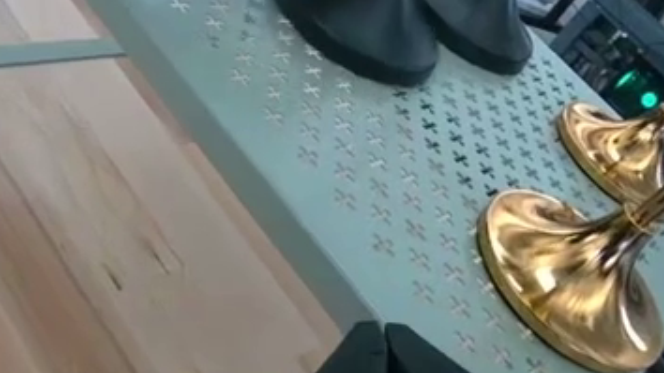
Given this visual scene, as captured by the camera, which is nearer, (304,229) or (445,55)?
(304,229)

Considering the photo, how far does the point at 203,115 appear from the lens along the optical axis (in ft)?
0.52

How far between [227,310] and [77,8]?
0.24m

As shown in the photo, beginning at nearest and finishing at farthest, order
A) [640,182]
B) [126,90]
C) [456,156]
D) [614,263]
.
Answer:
1. [614,263]
2. [456,156]
3. [640,182]
4. [126,90]

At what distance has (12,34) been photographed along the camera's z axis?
1.215 feet

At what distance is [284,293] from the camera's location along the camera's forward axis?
33.2 cm

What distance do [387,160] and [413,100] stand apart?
0.127 feet

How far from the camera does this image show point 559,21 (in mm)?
3834

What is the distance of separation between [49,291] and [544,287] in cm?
21.4

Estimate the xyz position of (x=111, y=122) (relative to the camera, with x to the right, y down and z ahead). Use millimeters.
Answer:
(-128, -37, 359)

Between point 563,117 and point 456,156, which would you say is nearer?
point 456,156

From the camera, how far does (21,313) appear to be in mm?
256

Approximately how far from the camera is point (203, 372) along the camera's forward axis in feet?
0.91

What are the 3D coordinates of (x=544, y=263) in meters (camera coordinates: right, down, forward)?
(0.058, 0.021, 0.166)

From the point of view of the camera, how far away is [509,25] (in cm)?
26.3

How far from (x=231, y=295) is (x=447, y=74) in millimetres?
159

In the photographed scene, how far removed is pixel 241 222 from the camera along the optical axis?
353 mm

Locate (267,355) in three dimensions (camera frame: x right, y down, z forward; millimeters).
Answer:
(-32, 85, 300)

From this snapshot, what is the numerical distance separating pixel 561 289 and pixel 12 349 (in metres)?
0.21

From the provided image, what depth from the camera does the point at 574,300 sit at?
0.16 meters

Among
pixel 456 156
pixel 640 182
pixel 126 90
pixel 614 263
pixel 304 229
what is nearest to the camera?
pixel 304 229

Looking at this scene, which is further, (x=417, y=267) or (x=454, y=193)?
(x=454, y=193)

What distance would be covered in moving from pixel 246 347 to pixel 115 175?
120 mm
